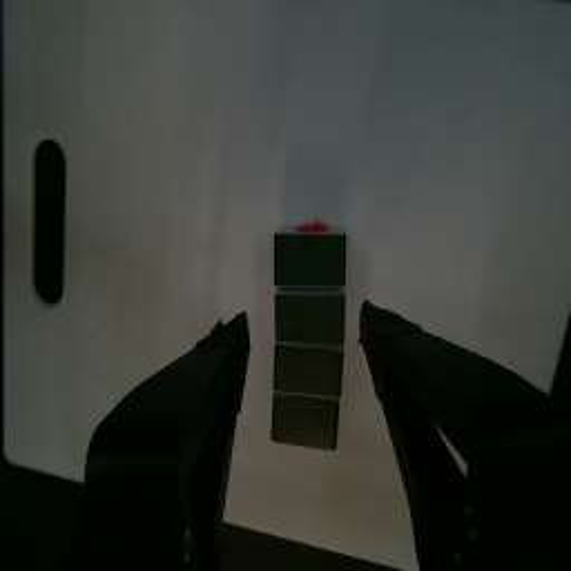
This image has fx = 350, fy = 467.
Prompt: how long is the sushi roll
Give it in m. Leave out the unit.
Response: 0.034

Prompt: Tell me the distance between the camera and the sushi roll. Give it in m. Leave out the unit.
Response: 0.181

